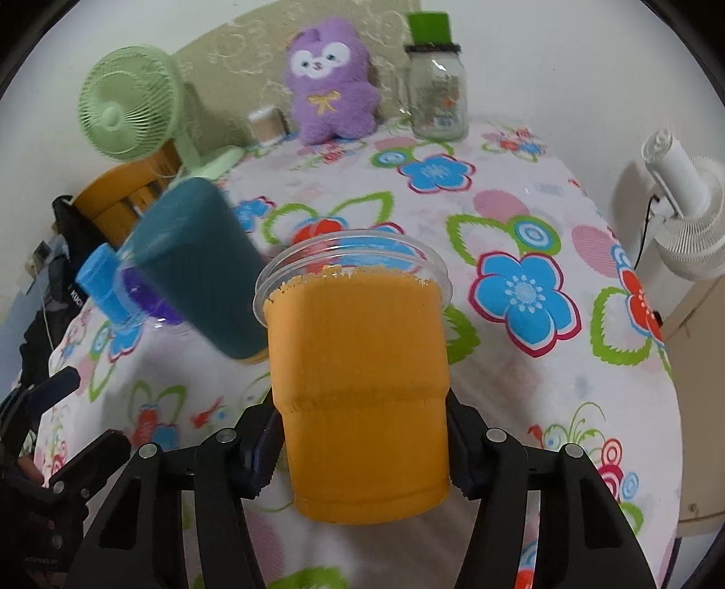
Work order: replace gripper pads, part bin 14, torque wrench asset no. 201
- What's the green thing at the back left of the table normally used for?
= It's a fan, used to blow air and keep people cool.
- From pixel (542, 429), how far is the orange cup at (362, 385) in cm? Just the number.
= 11
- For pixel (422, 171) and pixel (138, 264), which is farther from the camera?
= pixel (422, 171)
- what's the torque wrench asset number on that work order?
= 201
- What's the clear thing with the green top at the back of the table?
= A glass jar.
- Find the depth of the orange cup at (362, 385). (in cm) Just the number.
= 7
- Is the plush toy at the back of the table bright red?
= No, it's purple.
